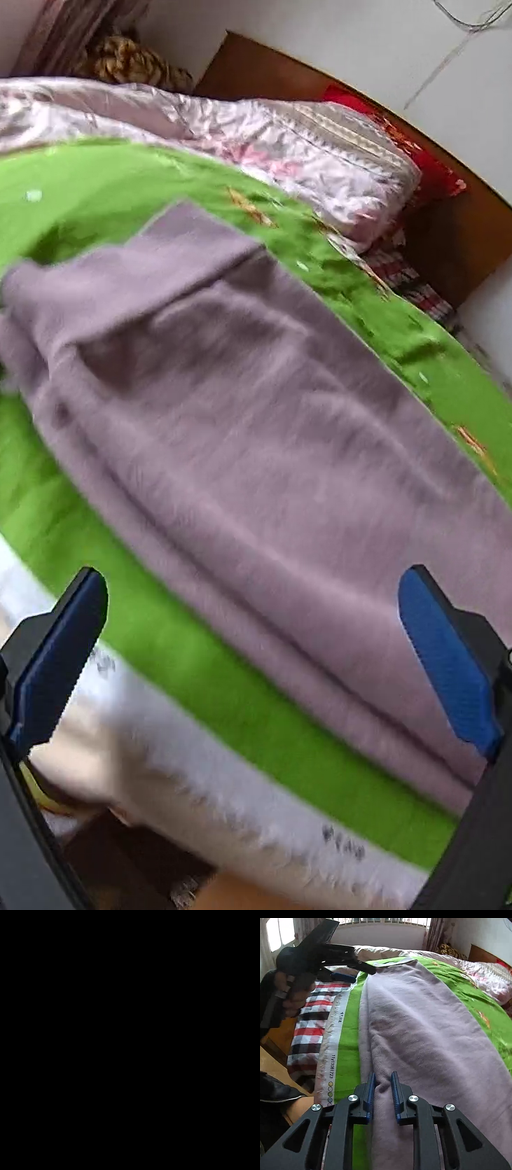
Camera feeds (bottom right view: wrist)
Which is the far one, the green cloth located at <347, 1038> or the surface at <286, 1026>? The surface at <286, 1026>.
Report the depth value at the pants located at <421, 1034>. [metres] 0.148 m.
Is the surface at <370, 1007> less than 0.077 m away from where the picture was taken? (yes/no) No.
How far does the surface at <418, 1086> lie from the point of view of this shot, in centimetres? 11.8 cm.
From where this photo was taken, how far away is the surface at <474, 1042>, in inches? 5.9 in.
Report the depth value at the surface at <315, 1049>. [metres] 0.366 m.
